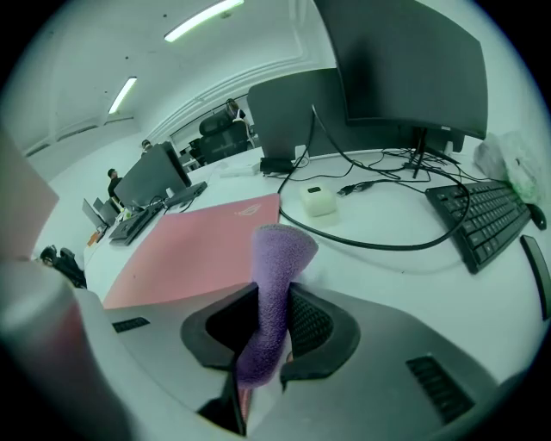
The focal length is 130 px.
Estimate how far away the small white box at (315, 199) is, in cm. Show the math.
Physical size ≈ 5.1 cm
Edge pixels: (302, 203), (335, 195)
Size in pixels = √((335 − 302)² + (203 − 195)²) = 34 px
Depth = focal length × physical size ÷ size in pixels = 130 × 5.1 ÷ 34 = 19.5 cm
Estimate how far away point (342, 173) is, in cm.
27.7
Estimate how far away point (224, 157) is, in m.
1.09
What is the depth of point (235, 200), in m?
0.32
